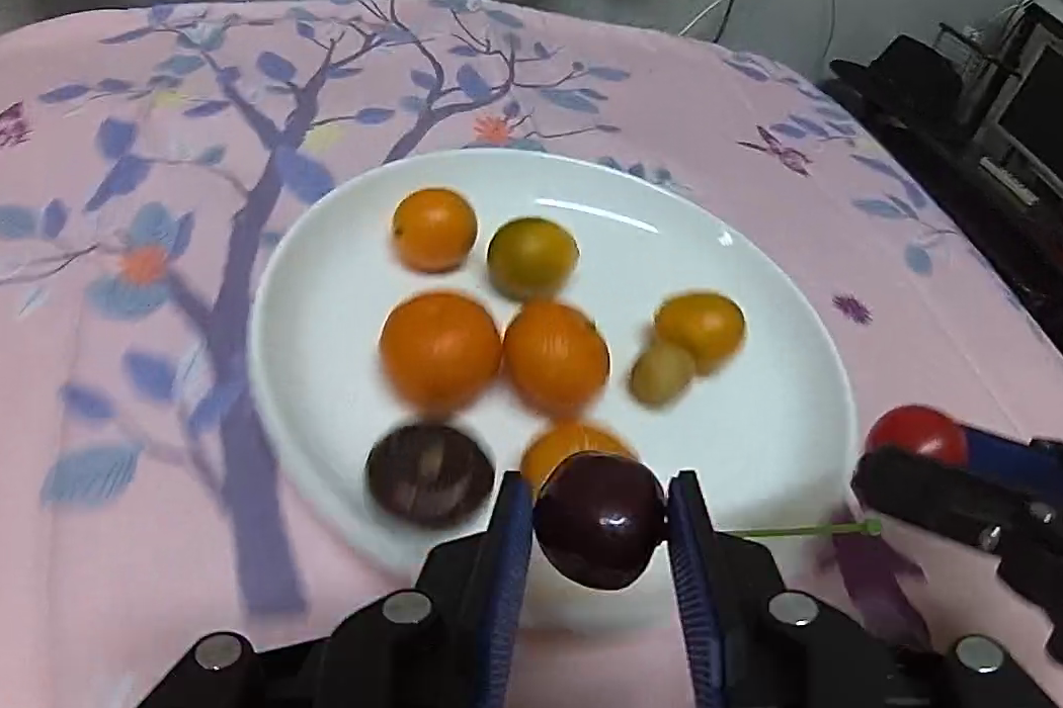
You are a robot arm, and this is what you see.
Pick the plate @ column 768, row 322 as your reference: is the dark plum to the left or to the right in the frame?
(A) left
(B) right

(A)

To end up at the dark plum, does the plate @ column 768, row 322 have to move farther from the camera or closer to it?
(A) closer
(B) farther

(A)

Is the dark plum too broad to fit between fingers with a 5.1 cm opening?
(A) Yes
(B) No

(B)

